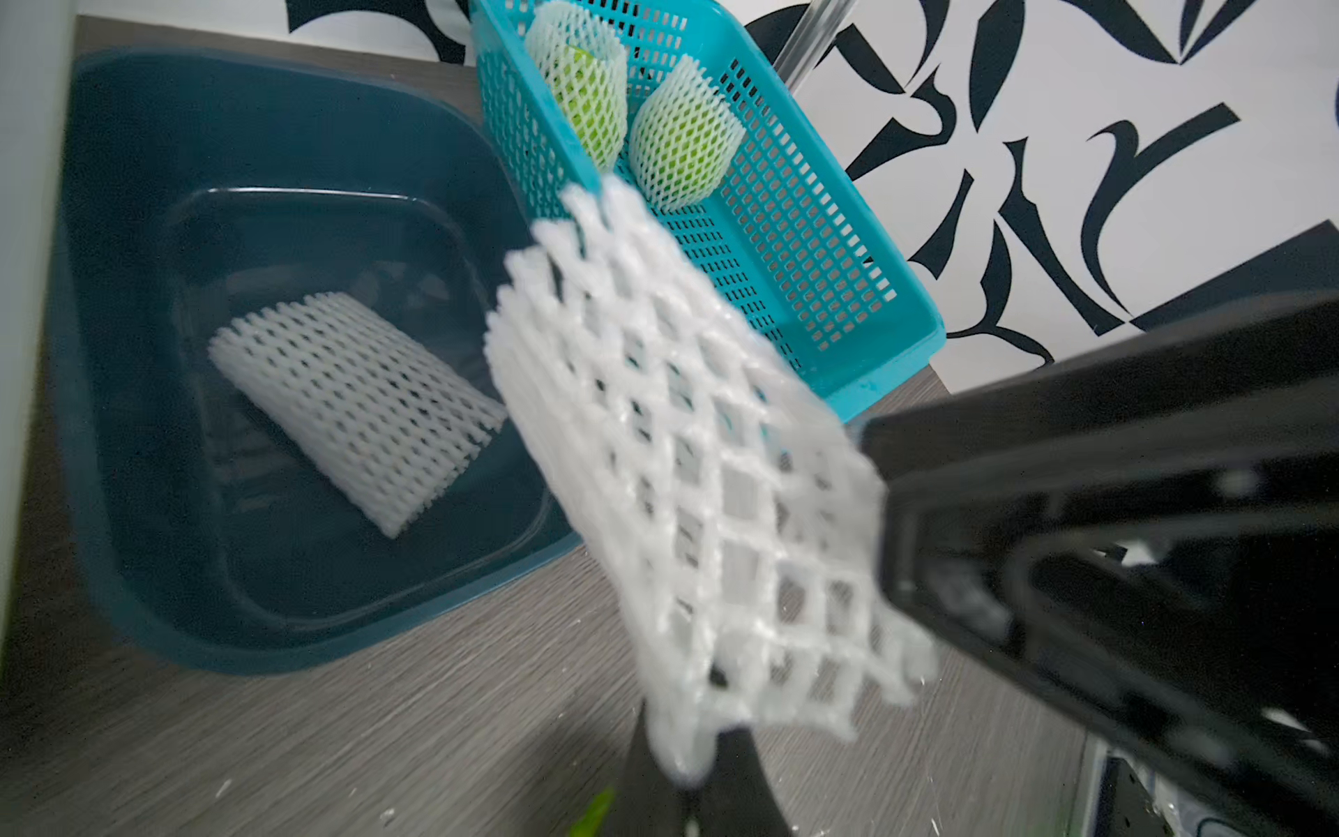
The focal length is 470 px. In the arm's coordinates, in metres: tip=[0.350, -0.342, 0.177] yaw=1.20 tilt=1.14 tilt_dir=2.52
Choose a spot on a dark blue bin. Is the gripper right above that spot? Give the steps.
Dark blue bin: at (258, 184)
Where the gripper would land: (511, 713)
Offset right in the image ≈ -0.177 m
Offset up in the image ≈ 0.212 m
Image right, in the arm's axes = (cos(yaw), sin(yaw)) = (cos(1.20), sin(1.20)) = (0.362, 0.932)
Image up, in the arm's axes = (-sin(yaw), cos(yaw)) = (-0.932, 0.362)
Move = offset right · image right + offset up · image up = -0.177 · (0.362, 0.932) + 0.212 · (-0.932, 0.362) = (-0.262, -0.088) m
New position = tip + move = (0.350, -0.342) + (-0.262, -0.088) = (0.088, -0.430) m
Distance to move = √((-0.262)² + (-0.088)²) = 0.276 m
Lined up (within 0.02 m)? 0.276 ≥ 0.02, so no
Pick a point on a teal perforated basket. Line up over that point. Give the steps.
Teal perforated basket: at (792, 248)
Where the gripper would land: (511, 713)
Offset right in the image ≈ 0.167 m
Offset up in the image ≈ 0.333 m
Image right, in the arm's axes = (cos(yaw), sin(yaw)) = (cos(1.20), sin(1.20)) = (0.362, 0.932)
Image up, in the arm's axes = (-sin(yaw), cos(yaw)) = (-0.932, 0.362)
Move = offset right · image right + offset up · image up = 0.167 · (0.362, 0.932) + 0.333 · (-0.932, 0.362) = (-0.250, 0.276) m
New position = tip + move = (0.350, -0.342) + (-0.250, 0.276) = (0.100, -0.066) m
Distance to move = √((-0.250)² + 0.276²) = 0.372 m
Lined up already (within 0.02 m)? 0.372 ≥ 0.02, so no
